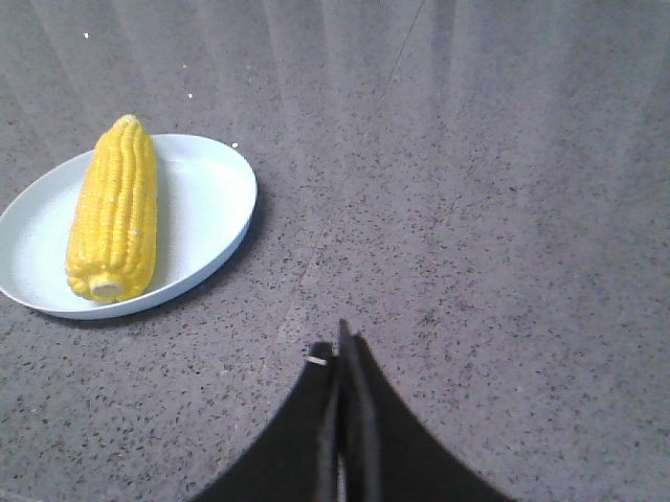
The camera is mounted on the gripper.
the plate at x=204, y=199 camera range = 39.6 cm.
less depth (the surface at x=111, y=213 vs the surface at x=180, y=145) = The surface at x=111, y=213.
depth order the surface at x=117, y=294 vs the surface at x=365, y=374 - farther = The surface at x=117, y=294.
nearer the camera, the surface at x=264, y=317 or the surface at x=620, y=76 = The surface at x=264, y=317.
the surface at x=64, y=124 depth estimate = 50.5 cm.
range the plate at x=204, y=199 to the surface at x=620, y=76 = 39.1 cm.
